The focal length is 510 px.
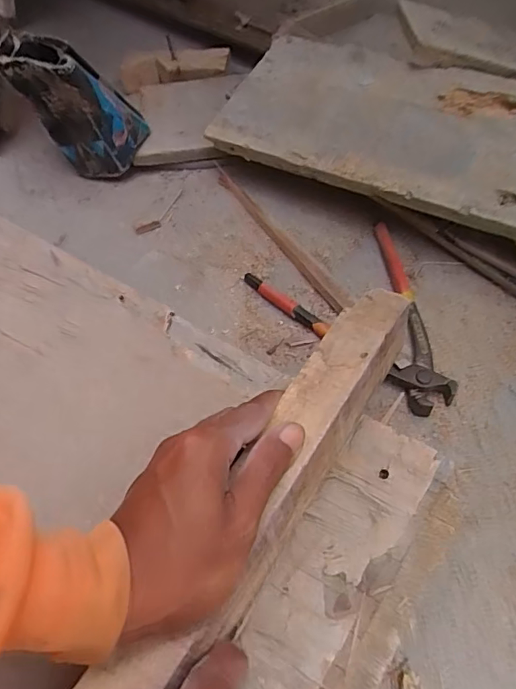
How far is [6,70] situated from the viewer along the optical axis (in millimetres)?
524

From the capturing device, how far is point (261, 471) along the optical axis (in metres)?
0.26

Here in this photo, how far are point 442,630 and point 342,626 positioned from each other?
94 millimetres

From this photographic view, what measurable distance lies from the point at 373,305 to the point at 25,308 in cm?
30.1

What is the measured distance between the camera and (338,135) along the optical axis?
519 mm

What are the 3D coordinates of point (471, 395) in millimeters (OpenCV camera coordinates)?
(176, 42, 424)

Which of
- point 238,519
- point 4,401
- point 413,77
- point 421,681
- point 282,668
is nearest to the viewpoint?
point 238,519

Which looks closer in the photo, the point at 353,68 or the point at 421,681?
the point at 421,681

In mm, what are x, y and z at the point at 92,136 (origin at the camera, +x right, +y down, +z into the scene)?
(-183, -229, 567)

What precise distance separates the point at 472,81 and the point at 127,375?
433 mm

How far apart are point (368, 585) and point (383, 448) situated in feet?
0.27

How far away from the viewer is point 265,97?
53.6 cm

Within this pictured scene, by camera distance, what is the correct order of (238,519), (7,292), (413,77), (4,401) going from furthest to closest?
1. (413,77)
2. (7,292)
3. (4,401)
4. (238,519)

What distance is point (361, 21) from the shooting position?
0.78 metres

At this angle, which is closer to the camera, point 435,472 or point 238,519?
point 238,519

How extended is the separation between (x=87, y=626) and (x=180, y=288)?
0.35m

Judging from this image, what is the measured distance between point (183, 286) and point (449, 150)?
0.919 feet

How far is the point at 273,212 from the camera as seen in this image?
55.9 cm

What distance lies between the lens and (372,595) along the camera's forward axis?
29.0 centimetres

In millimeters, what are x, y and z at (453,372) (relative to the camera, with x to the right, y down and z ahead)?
(166, 24, 436)

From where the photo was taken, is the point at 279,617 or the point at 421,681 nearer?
the point at 279,617

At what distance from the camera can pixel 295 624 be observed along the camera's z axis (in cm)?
28.4

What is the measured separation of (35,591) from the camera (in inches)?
7.55
